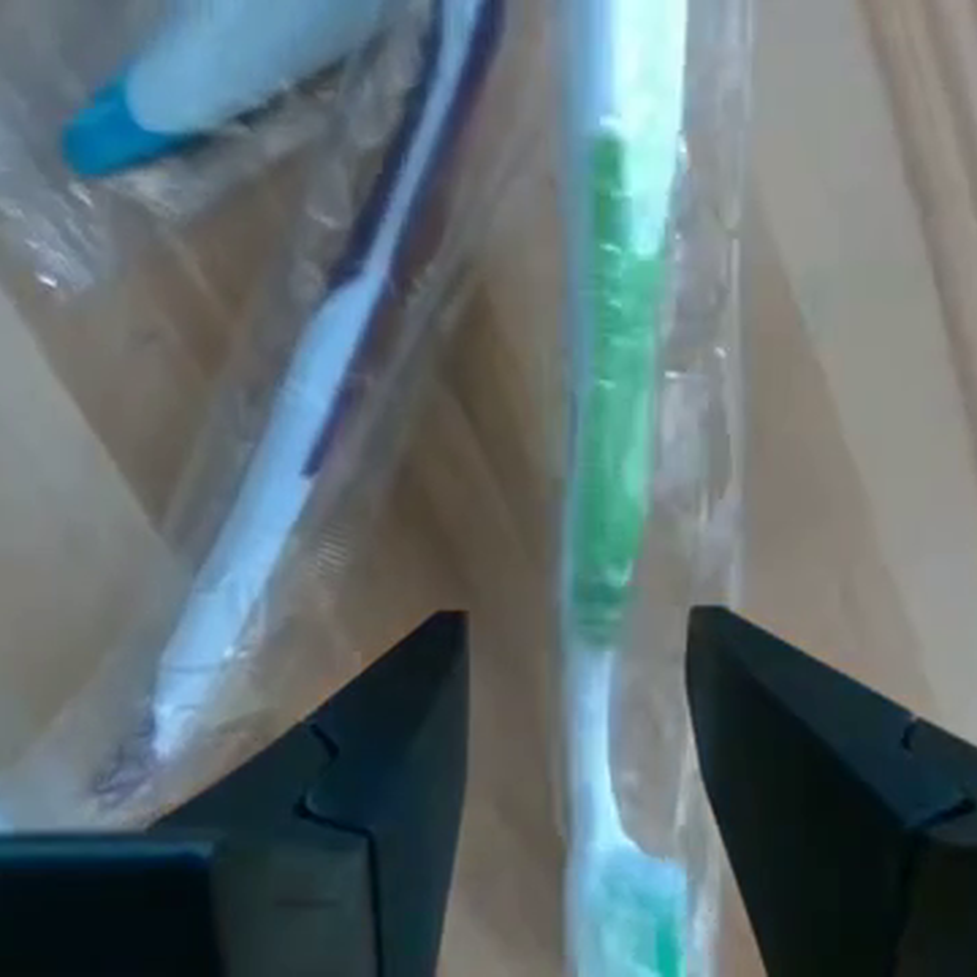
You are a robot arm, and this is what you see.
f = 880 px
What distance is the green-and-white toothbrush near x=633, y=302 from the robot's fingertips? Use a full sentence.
Right now, the green-and-white toothbrush near x=633, y=302 is 1.6 in from the gripper tips.
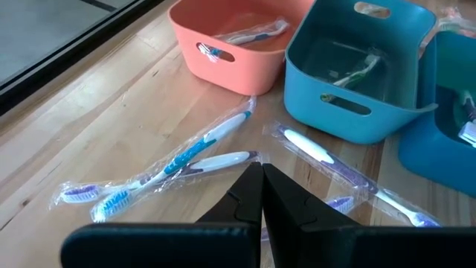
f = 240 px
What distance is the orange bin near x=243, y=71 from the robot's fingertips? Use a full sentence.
Right now, the orange bin near x=243, y=71 is 7.4 in from the gripper tips.
